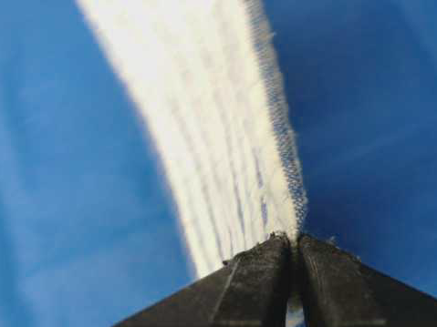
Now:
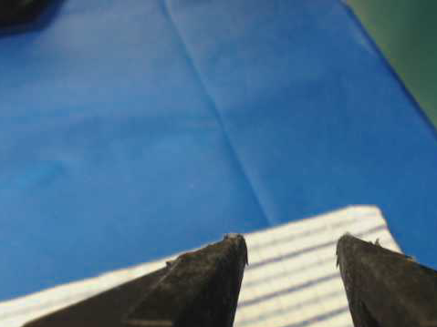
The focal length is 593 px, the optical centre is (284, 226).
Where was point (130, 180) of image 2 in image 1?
out of view
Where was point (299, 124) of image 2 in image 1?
out of view
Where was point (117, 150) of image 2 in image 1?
out of view
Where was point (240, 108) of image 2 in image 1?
out of view
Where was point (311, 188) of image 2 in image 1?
out of view
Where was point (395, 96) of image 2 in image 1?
out of view
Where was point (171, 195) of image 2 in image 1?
out of view
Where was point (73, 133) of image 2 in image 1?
out of view
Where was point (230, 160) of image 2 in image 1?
out of view
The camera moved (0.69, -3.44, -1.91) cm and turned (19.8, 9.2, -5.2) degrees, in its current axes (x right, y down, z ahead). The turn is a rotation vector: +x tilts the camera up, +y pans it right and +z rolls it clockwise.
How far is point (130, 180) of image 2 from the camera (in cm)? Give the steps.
Match in image 1: out of view, so can't triangulate
Depth ≈ 47.7 cm
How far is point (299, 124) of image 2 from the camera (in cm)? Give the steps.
Match in image 1: out of view, so can't triangulate
Depth ≈ 52.5 cm
